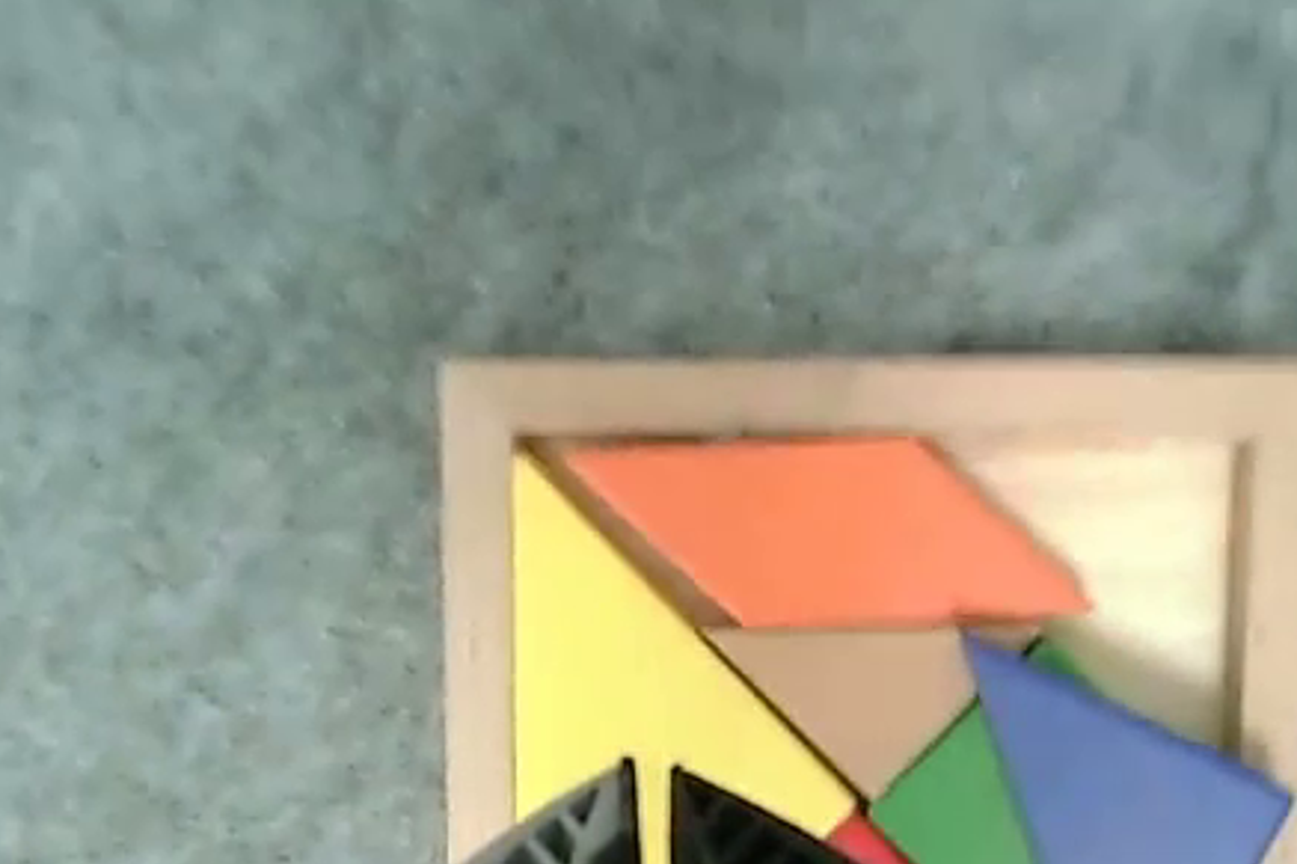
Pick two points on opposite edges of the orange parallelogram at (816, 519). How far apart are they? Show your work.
True size ≈ 2.6 cm
Opposite edges: (816, 437), (816, 627)
Size in the image = 627 - 437 = 190 px
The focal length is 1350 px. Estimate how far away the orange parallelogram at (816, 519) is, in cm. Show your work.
Distance from the camera = focal length · true size / size in the image = 1350 · 2.6 / 190 = 18.5 cm
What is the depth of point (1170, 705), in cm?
18.8
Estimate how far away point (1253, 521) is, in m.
0.181
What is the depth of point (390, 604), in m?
0.199
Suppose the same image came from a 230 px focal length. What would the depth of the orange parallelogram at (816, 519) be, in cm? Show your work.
Distance from the camera = focal length · true size / size in the image = 230 · 2.6 / 190 = 3.1 cm
